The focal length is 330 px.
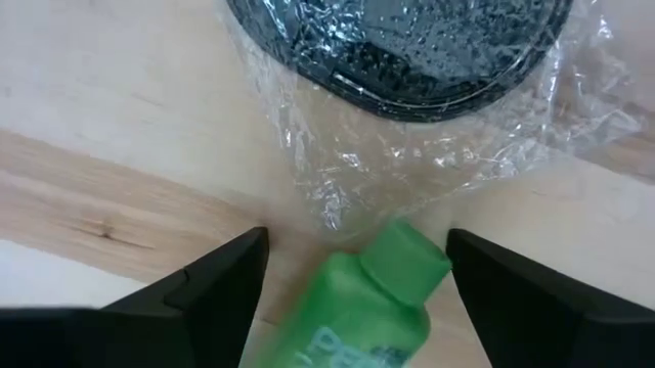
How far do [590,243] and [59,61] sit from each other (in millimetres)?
167

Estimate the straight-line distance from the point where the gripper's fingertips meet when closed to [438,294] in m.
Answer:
0.032

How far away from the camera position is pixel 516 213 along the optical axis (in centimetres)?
10.3

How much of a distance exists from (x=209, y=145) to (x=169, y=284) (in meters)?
0.044

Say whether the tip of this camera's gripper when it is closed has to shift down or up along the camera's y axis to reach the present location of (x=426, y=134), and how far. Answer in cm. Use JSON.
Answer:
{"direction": "up", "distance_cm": 3.4}

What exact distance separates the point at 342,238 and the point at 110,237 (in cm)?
7.5

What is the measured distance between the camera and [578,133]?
0.095 metres

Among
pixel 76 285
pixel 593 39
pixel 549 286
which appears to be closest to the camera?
pixel 549 286

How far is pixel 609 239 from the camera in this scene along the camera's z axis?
0.345ft

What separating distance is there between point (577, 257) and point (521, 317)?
0.171 feet

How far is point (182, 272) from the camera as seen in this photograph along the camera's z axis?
0.241 feet

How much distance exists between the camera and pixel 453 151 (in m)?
0.097

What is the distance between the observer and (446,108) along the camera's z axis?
0.296 feet

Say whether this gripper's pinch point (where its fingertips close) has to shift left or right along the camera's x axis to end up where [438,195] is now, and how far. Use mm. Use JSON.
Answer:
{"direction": "right", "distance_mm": 23}

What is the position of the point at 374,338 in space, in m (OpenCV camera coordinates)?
(0.012, 0.041, 0.088)

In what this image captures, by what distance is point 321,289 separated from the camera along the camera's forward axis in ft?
0.303

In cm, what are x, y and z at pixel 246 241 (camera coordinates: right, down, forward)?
(-2.2, 1.5, 9.2)

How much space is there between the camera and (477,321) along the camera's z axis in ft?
0.295

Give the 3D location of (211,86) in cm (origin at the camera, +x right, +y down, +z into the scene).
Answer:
(-3.2, -2.8, 9.3)

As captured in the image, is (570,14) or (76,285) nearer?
(570,14)

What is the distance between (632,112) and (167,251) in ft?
0.478

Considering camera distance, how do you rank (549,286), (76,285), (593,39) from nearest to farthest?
(549,286)
(593,39)
(76,285)

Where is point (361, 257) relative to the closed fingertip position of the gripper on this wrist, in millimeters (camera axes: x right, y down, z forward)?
(-1, 1, -15)

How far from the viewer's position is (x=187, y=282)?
0.223ft

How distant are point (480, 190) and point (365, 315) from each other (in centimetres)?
5.1

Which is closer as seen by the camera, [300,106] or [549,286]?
[549,286]
